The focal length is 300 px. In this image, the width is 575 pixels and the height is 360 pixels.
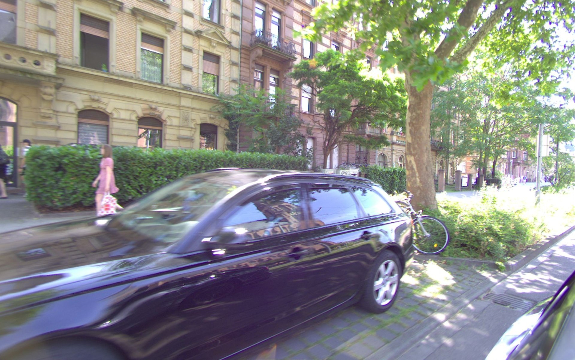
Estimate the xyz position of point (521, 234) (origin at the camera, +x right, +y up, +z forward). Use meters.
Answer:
(5.02, -1.18, 6.29)

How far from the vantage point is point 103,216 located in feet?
9.11

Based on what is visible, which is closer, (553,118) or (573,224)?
(573,224)

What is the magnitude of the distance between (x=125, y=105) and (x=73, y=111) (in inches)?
79.2

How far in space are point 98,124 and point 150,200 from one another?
1275 cm

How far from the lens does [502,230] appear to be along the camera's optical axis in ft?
17.8

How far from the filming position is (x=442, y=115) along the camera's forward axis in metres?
32.4

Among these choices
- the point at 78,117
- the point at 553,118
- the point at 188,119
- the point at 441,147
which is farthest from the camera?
the point at 441,147

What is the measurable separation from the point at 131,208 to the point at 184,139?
13271 mm

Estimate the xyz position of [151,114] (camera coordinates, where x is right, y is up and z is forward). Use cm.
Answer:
(-634, 288, 1431)

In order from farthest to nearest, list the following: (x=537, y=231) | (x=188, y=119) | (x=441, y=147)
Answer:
(x=441, y=147) > (x=188, y=119) > (x=537, y=231)

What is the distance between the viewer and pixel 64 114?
1206 centimetres

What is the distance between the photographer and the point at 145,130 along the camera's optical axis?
16560 mm

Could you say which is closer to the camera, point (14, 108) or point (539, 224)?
point (539, 224)

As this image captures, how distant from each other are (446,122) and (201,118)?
1152 inches

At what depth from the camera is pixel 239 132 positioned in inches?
683

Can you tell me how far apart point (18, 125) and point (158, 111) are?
522 cm

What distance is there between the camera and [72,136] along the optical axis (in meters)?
12.3

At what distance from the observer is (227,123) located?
16976mm

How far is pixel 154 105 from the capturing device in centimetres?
1425

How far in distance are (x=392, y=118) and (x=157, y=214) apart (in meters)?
14.1

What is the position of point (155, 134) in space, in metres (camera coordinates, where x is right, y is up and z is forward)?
(-7.98, 2.52, 18.49)
